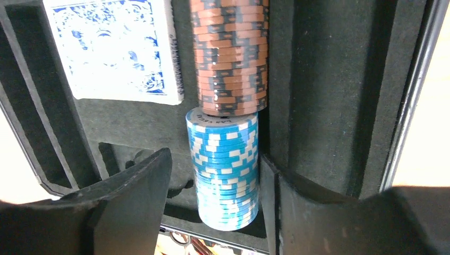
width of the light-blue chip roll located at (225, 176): 4cm.
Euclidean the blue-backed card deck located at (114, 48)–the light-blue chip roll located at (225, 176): 10cm.
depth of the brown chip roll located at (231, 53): 11cm.
